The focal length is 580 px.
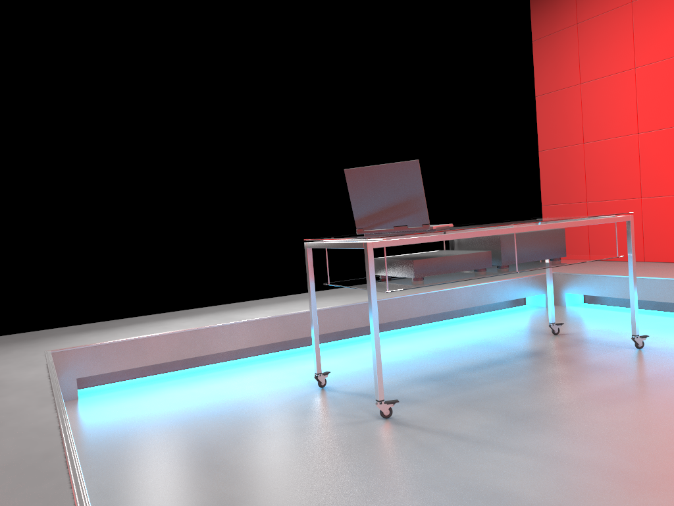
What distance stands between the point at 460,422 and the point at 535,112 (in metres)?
4.02

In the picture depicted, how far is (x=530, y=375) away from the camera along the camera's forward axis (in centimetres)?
264

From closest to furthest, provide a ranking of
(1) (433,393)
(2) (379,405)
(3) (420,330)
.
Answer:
(2) (379,405) → (1) (433,393) → (3) (420,330)

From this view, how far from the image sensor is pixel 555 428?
6.53 feet

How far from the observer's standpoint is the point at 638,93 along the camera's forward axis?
449 cm

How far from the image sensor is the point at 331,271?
4.38 m

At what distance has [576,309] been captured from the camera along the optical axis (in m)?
4.14

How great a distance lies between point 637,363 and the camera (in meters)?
2.69

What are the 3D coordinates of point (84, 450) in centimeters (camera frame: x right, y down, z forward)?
(-92, 72, 213)

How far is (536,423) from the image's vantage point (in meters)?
2.05

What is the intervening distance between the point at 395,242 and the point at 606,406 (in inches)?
38.9

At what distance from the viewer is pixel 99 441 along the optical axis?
7.28ft

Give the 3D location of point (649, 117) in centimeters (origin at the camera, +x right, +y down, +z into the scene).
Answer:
(237, -103, 443)

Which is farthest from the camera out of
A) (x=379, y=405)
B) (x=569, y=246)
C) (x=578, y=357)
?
(x=569, y=246)

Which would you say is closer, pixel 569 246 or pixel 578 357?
pixel 578 357

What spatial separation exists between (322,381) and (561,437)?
43.7 inches

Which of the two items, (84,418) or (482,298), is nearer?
(84,418)

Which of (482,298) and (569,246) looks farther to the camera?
(569,246)

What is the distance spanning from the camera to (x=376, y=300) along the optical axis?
86.1 inches

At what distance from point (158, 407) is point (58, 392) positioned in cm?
65

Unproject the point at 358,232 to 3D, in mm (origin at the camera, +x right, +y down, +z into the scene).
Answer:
(92, -87, 2518)

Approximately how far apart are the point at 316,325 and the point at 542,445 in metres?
1.13

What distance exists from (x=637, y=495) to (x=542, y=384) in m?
1.00
